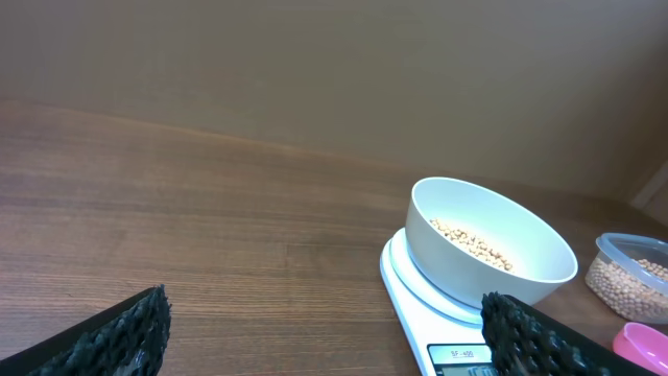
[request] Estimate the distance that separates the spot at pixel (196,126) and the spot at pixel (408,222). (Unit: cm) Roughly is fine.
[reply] Looks like 41 centimetres.
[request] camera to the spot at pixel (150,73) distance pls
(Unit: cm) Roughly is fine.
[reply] Estimated at 52 centimetres.
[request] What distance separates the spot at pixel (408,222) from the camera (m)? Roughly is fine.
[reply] It's 0.34 metres away.
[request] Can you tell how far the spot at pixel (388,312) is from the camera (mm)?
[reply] Approximately 338 millimetres.
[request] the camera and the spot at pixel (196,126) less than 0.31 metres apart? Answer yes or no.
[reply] no
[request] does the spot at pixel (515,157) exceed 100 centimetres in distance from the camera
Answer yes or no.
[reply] no
